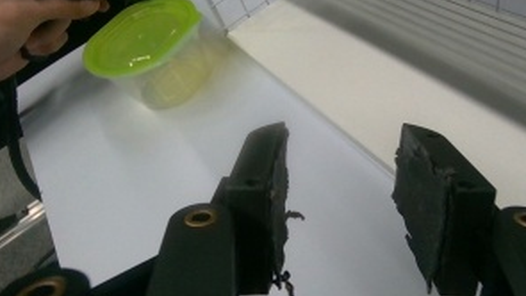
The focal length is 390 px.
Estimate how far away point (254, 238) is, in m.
0.08
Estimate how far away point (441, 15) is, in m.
0.31
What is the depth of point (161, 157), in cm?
32.0
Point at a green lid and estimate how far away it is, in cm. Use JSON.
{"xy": [143, 36], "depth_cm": 35.1}
